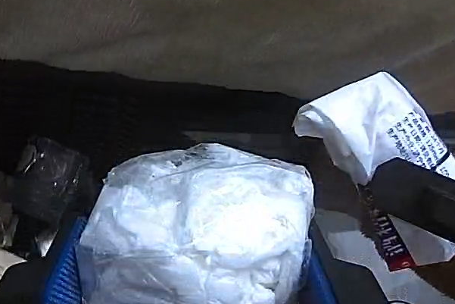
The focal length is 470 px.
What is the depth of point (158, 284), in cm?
8.9
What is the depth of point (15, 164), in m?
0.441
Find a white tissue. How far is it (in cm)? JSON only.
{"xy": [191, 245], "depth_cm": 8.8}
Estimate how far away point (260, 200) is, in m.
0.099
